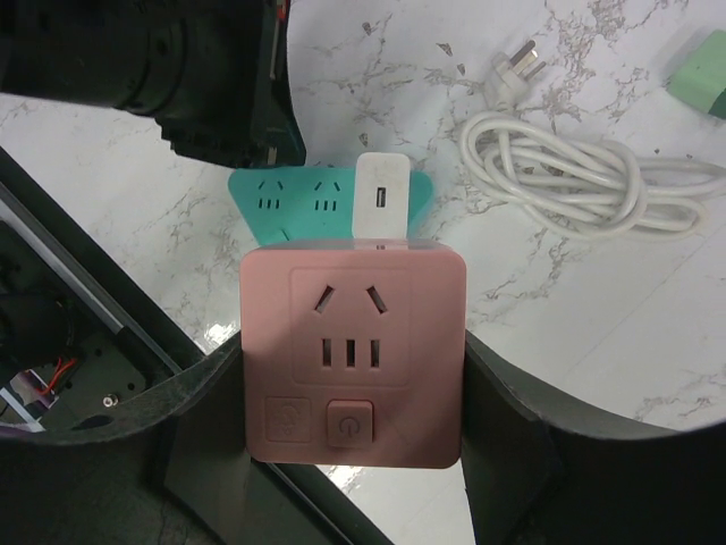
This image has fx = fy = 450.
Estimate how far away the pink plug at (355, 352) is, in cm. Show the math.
Actual size: about 5.8 cm
Edges: (243, 350), (462, 355)
Size in the image = sqrt((462 - 243)^2 + (355 - 350)^2) = 219 px
Distance from the camera = focal length * actual size / size in the image = 450 * 5.8 / 219 = 11.9 cm
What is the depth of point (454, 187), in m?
0.34
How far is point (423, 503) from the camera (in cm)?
35.5
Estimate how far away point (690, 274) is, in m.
0.32
